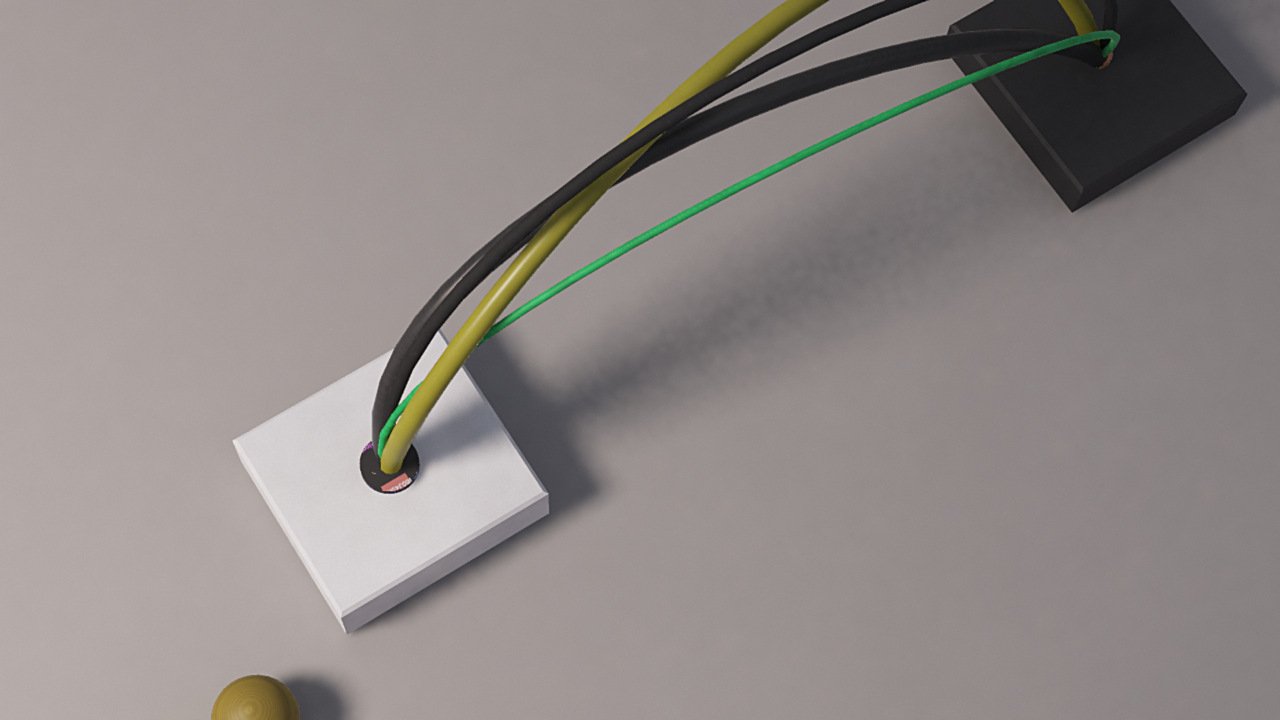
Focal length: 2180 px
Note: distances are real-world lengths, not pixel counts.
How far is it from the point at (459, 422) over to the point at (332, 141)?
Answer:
As the crow flies, the point at (459, 422) to the point at (332, 141) is 7.7 inches.
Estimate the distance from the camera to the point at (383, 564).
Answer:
The image puts the point at (383, 564) at a depth of 42.2 inches.
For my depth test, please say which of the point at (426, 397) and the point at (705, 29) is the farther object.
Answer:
Between the point at (705, 29) and the point at (426, 397), the one that lies farther from the camera is the point at (705, 29).
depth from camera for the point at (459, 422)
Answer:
The point at (459, 422) lies at roughly 43.4 inches from the camera.
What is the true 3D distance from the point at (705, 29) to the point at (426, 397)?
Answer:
The distance of the point at (705, 29) from the point at (426, 397) is about 13.0 inches.
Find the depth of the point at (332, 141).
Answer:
The image puts the point at (332, 141) at a depth of 47.1 inches.
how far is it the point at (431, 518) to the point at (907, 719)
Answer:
Measured in 3D, the distance from the point at (431, 518) to the point at (907, 719) is 10.2 inches.
